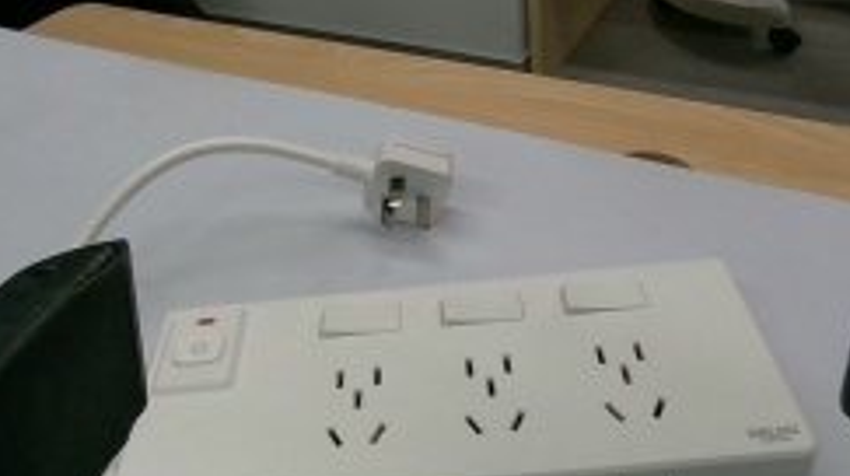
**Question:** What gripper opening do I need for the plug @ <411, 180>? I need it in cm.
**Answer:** It's about 3.6 cm across.

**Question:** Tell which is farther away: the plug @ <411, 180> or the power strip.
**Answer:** The plug.

